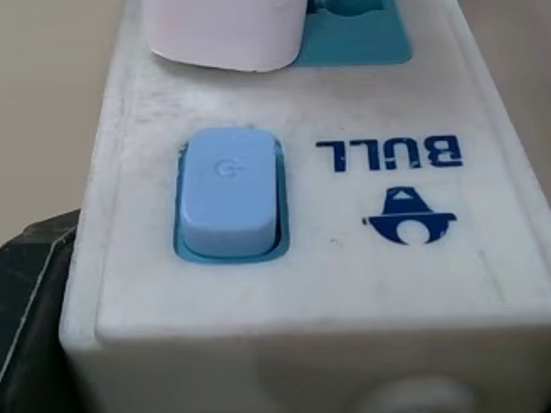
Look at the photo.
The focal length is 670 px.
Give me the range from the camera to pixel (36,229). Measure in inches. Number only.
3.3
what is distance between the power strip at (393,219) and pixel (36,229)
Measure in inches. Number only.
1.8
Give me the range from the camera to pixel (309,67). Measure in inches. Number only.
3.6
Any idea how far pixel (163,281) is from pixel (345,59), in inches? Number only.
1.7
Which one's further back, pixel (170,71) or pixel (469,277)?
pixel (170,71)
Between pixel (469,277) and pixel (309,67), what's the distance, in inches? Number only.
1.5
